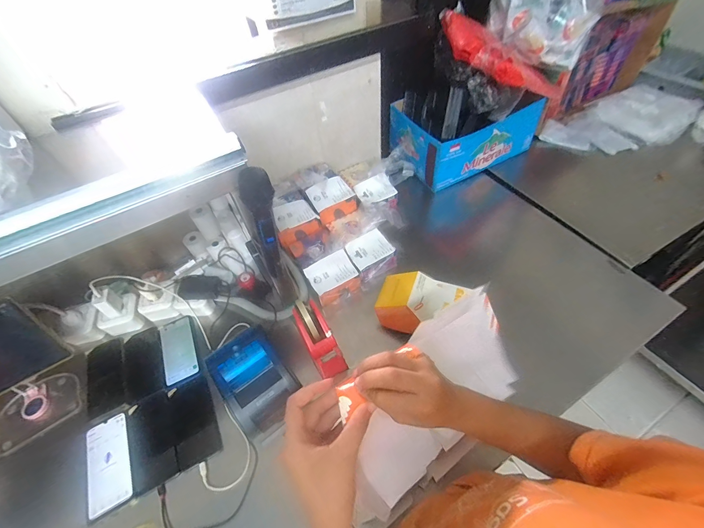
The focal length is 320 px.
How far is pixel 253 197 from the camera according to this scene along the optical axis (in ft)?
1.590

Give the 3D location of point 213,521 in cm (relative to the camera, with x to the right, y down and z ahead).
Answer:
(-23.0, 42.8, 52.9)

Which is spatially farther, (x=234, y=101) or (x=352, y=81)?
(x=352, y=81)

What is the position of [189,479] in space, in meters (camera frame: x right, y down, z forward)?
(-0.291, 0.386, 0.569)

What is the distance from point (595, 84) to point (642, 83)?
0.138m

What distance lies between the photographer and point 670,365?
1187 millimetres

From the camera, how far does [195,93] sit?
68.6 cm

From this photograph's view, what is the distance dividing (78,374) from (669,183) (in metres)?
1.612

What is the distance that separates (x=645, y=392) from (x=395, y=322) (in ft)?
3.966

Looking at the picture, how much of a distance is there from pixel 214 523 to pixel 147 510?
0.408 feet

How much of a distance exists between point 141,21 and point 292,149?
0.369 m

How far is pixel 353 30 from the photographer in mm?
711

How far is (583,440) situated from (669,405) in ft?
4.229

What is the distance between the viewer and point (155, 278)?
2.640ft

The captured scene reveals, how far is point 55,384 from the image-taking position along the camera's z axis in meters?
0.681

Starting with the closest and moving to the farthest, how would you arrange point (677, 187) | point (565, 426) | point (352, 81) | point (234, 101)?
1. point (565, 426)
2. point (234, 101)
3. point (352, 81)
4. point (677, 187)

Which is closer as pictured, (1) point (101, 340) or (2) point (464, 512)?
(2) point (464, 512)

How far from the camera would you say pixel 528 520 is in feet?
0.809

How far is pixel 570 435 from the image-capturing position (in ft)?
1.181

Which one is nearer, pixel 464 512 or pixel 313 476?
pixel 313 476

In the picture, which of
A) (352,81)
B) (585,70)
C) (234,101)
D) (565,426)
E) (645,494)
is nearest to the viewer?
(645,494)

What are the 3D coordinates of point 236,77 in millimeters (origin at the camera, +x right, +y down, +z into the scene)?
(-250, -403, 686)

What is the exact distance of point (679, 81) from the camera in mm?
1051
